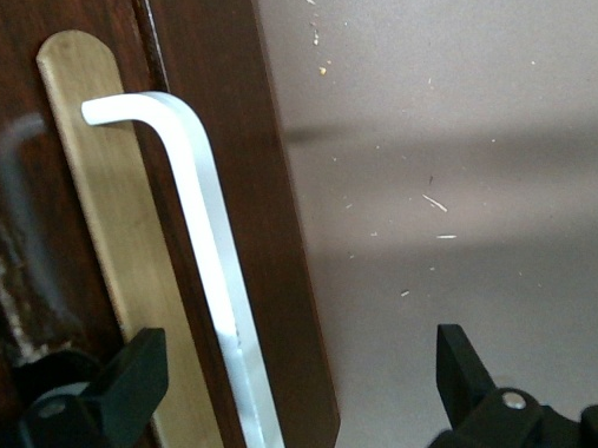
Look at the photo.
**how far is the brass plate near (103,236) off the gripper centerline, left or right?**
5.8 centimetres left

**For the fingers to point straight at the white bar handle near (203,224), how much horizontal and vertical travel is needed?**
2.8 centimetres left / 4.8 centimetres up

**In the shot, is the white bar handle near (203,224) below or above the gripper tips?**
above

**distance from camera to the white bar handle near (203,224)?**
13.8 centimetres

